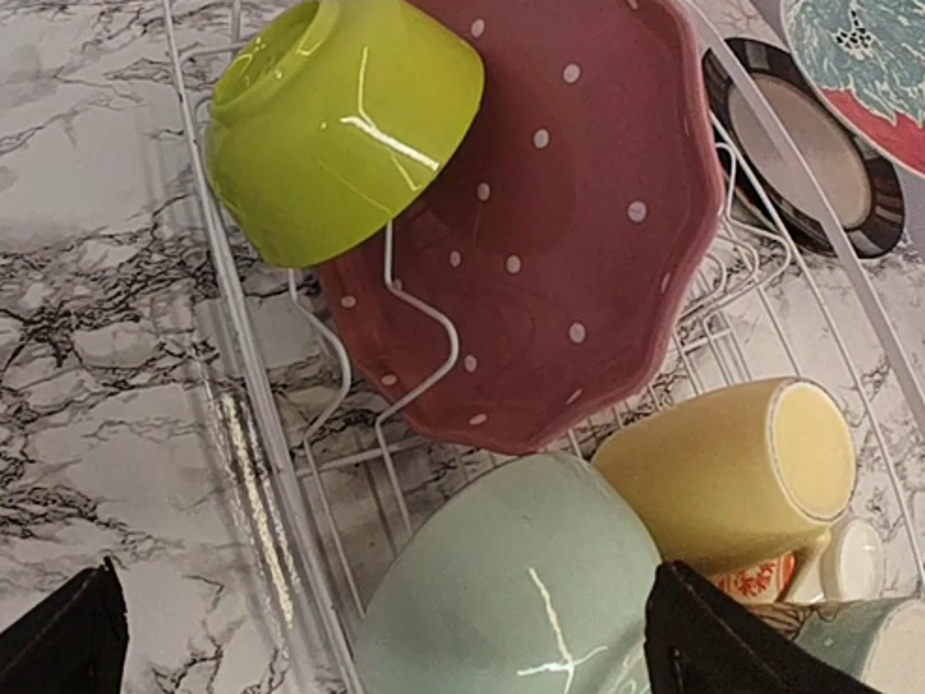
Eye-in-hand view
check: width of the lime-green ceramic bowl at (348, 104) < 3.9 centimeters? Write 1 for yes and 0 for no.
0
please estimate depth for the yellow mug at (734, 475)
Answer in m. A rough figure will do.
Roughly 0.19 meters
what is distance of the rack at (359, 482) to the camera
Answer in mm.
Roughly 271 millimeters
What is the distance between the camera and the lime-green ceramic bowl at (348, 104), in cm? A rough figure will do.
Roughly 19 centimeters
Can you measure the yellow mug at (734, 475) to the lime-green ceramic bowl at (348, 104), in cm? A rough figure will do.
Roughly 18 centimeters
